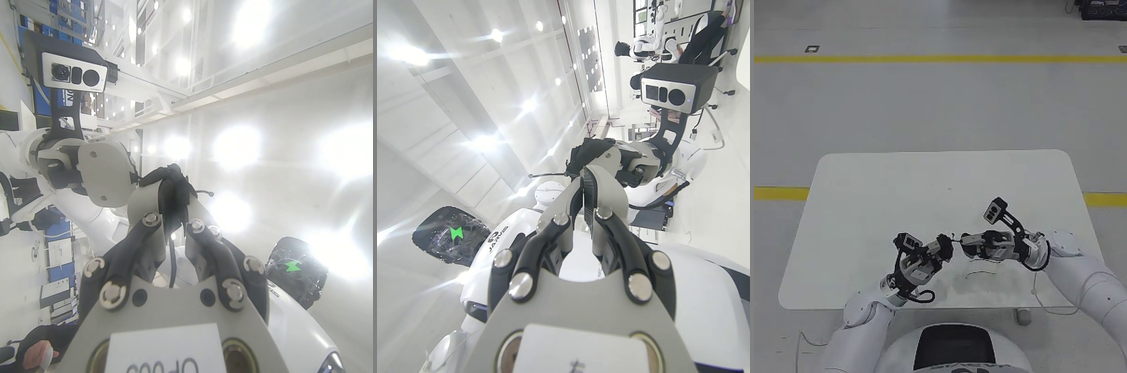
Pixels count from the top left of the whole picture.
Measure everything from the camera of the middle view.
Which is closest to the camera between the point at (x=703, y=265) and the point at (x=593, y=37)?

The point at (x=703, y=265).

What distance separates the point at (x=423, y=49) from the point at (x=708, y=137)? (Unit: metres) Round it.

Roughly 4.1 meters.

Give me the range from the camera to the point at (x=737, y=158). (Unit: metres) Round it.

Roughly 1.3 meters.

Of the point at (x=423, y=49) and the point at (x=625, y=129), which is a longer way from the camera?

The point at (x=625, y=129).

